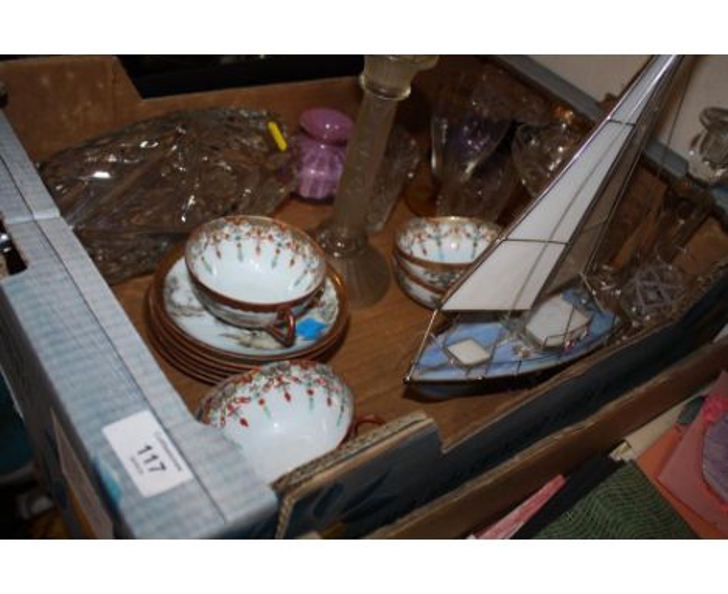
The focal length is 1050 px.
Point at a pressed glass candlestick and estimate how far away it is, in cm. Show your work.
Pixel: (363, 178)
Opposite edges: (350, 302), (388, 56)
Span in the image = sqrt((388 - 350)^2 + (302 - 56)^2) = 249 px
True span ≈ 19.5 cm
Distance = focal length * true span / span in the image = 1050 * 19.5 / 249 = 82.2 cm
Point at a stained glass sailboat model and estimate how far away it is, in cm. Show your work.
Pixel: (542, 265)
Opposite edges: (448, 395), (679, 56)
Span in the image = sqrt((679 - 448)^2 + (395 - 56)^2) = 410 px
True span ≈ 28.1 cm
Distance = focal length * true span / span in the image = 1050 * 28.1 / 410 = 72.0 cm
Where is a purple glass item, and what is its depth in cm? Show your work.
Pixel: (321, 151)
Opposite edges: (315, 199), (327, 109)
Span in the image = sqrt((327 - 315)^2 + (199 - 109)^2) = 91 px
True span ≈ 7.9 cm
Distance = focal length * true span / span in the image = 1050 * 7.9 / 91 = 91.2 cm
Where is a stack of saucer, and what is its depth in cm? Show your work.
Pixel: (231, 341)
Opposite edges: (148, 322), (343, 333)
Span in the image = sqrt((343 - 148)^2 + (333 - 322)^2) = 195 px
True span ≈ 13.9 cm
Distance = focal length * true span / span in the image = 1050 * 13.9 / 195 = 74.8 cm
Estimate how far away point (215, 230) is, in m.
0.795
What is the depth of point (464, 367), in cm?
74.5
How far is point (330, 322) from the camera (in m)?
0.781
